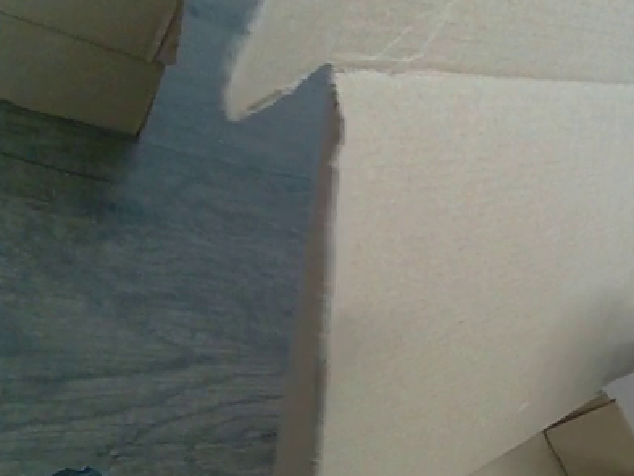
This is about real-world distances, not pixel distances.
Report the point-to-point distance between pixel [54, 105] and pixel [360, 336].
25.4 centimetres
Quick one: depth of pixel [360, 336]?
17.8 centimetres
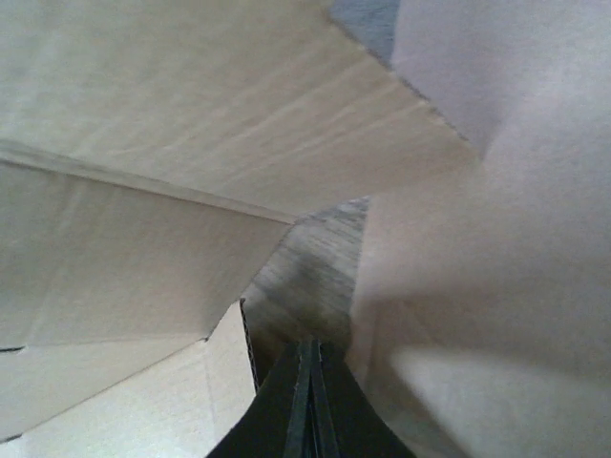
Report the point-to-point distance between pixel [157, 342] and pixel [606, 343].
13.2 centimetres
Quick one: depth of pixel [506, 25]?
8.6 centimetres
